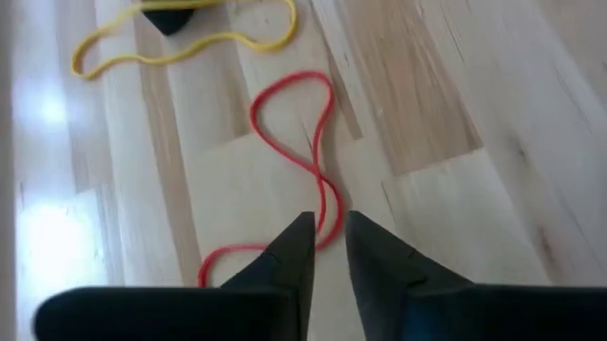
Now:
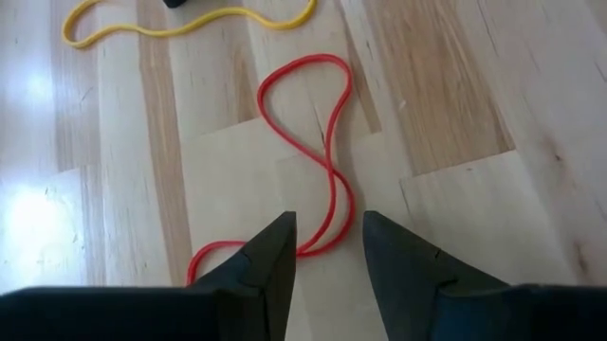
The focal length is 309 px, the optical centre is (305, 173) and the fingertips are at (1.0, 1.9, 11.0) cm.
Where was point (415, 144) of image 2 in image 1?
[394, 147]
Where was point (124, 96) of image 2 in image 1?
[130, 120]
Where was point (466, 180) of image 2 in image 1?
[440, 178]
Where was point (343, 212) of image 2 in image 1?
[332, 213]
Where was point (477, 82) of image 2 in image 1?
[446, 87]
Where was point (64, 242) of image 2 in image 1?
[88, 256]
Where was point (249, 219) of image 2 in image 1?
[251, 225]
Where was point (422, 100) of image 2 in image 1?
[398, 106]
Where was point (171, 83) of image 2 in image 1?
[171, 105]
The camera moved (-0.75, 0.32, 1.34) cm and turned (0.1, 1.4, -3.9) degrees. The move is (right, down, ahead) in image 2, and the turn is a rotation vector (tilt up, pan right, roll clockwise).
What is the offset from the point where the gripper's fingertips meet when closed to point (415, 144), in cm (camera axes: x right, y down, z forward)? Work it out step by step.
Match in image 1: (394, 147)
Lens distortion: small
Corrected for the turn = (394, 147) rotated by (-0.1, -1.4, 3.9) degrees = (387, 154)
Disparity in x = 387 - 415 = -28 px
Pixels from centre = 387 - 305 = 82 px
Depth = (focal length * move right - pixels from centre * move ahead) / disparity = (309 * (-0.75) - 82 * 1.34) / (-28) = (-231.75 - 109.88) / (-28) = -341.63 / (-28) = 12.2 cm
Right of the camera = (x - centre x) * depth / focal length = (415 - 305) * 12.2 / 309 = 4.3 cm
Down from the camera = (y - centre y) * depth / focal length = (144 - 173) * 12.2 / 309 = -1.1 cm
Offset = (right, down, depth) - fingertips = (4.3, -1.1, 12.2) - (1.0, 1.9, 11.0) = (3.3, -3.0, 1.2) cm
Between the fingers? no
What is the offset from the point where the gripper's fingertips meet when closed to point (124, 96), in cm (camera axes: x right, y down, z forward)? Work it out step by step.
Match in image 1: (130, 120)
Lens distortion: small
Corrected for the turn = (130, 120) rotated by (-0.1, -1.4, 3.9) degrees = (124, 108)
Disparity in y = 108 - 96 = 12 px
Pixels from centre = 108 - 173 = -65 px
Depth = (focal length * move down - pixels from centre * move ahead) / disparity = (309 * 0.32 - (-65) * 1.34) / 12 = (98.88 - (-87.1)) / 12 = 185.98 / 12 = 15.5 cm
Right of the camera = (x - centre x) * depth / focal length = (124 - 305) * 15.5 / 309 = -9.1 cm
Down from the camera = (y - centre y) * depth / focal length = (96 - 173) * 15.5 / 309 = -3.9 cm
Offset = (right, down, depth) - fingertips = (-9.1, -3.9, 15.5) - (1.0, 1.9, 11.0) = (-10.1, -5.8, 4.5) cm
Between the fingers? no
